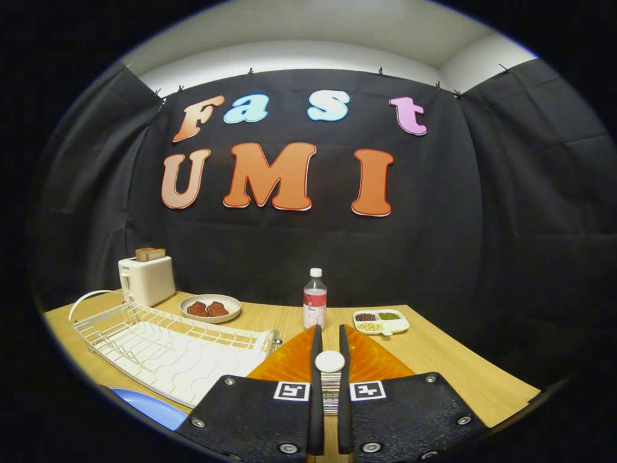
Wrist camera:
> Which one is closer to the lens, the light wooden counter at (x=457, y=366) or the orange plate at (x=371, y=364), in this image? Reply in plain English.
The closer one is the orange plate.
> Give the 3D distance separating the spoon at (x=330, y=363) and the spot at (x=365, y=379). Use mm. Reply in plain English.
20mm or so.
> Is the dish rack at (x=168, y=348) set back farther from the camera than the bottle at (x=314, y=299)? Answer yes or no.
No
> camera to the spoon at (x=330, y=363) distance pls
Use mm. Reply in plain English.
77mm or so.
